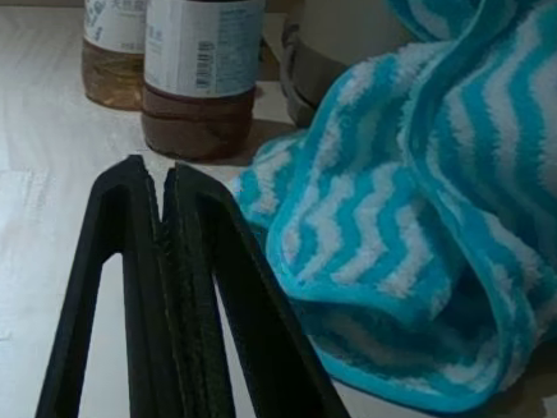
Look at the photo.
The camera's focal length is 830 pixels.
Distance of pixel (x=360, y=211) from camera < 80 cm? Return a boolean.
true
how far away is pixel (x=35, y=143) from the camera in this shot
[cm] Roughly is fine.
It's 47 cm away.
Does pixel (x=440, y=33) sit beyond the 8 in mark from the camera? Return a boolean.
true
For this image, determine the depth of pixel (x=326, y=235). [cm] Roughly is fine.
Estimated at 33 cm.
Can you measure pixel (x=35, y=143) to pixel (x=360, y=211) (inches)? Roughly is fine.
Looks like 9 in.
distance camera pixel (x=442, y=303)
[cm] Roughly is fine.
Depth: 32 cm.
